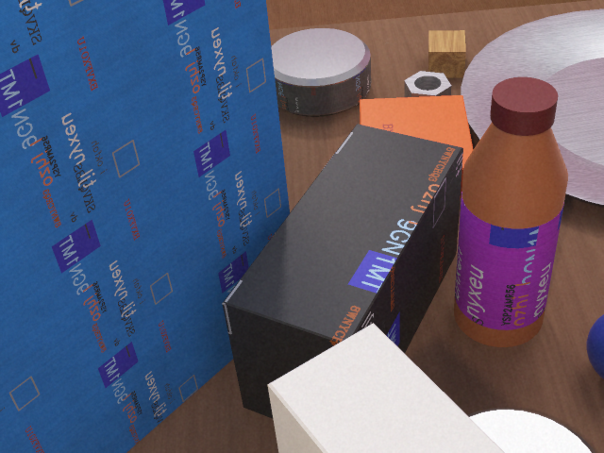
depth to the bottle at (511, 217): 0.409 meters
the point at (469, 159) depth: 0.422 meters
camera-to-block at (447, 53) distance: 0.669 meters
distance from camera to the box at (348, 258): 0.415 meters
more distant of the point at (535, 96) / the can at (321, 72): the can at (321, 72)
